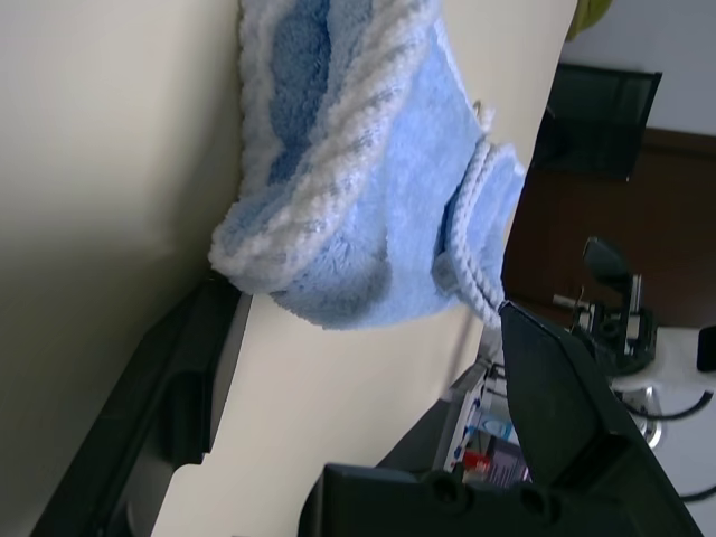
**Question:** What's the camera's distance to the spot at (533,345)? Answer in cm. Leave out the unit.
**Answer:** 10.6

**Question:** What's the camera's distance to the spot at (563,342)? Answer in cm. Leave out the unit.
**Answer:** 9.8

**Question:** What's the camera's distance to the spot at (644,464)? Answer in cm. Leave out the unit.
**Answer:** 7.4

